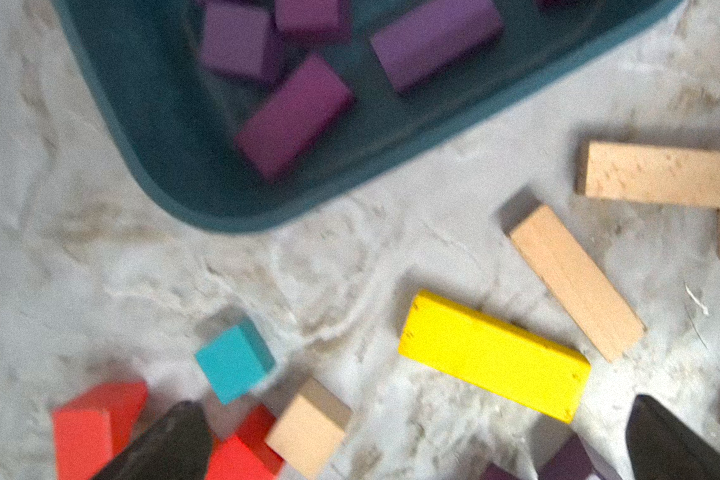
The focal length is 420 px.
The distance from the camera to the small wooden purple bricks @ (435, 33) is 20.4 cm.
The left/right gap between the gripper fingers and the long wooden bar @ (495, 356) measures 3.8 cm right.
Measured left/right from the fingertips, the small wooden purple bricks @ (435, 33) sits 0.8 cm right.
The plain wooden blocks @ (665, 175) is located 17.1 cm from the end effector's fingertips.
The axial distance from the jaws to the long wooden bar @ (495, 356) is 8.8 cm.
